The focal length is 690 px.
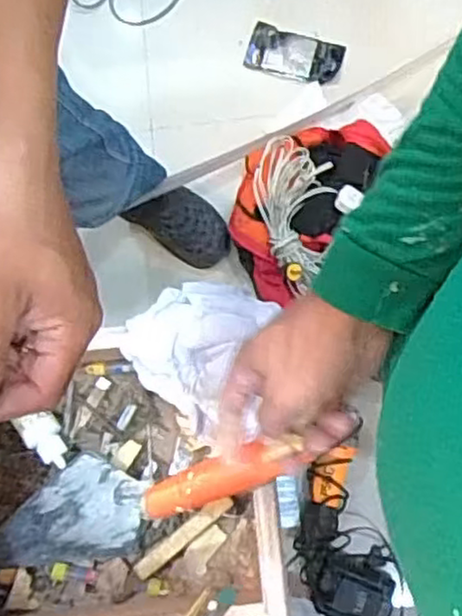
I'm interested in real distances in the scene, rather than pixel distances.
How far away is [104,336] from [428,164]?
0.33 meters

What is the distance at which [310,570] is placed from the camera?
3.811 feet

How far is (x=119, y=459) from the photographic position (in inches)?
25.65

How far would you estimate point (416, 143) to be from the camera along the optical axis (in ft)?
1.21

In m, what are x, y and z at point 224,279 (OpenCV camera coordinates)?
(-0.012, -0.056, 1.349)

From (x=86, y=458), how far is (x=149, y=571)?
11.1 centimetres

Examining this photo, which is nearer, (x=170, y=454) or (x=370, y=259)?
(x=370, y=259)

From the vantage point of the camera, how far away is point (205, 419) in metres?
0.63

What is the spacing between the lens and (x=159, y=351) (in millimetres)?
603

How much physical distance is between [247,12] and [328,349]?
3.887 ft

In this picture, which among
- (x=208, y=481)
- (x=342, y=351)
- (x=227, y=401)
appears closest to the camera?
(x=342, y=351)

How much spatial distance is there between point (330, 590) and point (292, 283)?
1.627 ft

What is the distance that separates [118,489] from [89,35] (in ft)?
3.51

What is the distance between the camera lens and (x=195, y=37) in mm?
1412

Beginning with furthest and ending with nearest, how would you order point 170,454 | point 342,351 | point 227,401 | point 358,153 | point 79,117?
point 358,153 → point 79,117 → point 170,454 → point 227,401 → point 342,351

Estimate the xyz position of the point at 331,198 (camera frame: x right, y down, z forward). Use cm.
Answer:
(17.0, -18.4, 114.1)

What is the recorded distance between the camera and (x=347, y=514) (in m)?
1.19

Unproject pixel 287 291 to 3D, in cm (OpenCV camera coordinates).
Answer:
(9.9, -3.1, 120.3)

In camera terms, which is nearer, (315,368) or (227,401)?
(315,368)

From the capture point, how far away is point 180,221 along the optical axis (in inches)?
50.11

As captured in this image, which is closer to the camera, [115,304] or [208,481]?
[208,481]

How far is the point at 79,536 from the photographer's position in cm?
63.4

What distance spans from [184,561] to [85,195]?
1.409 feet
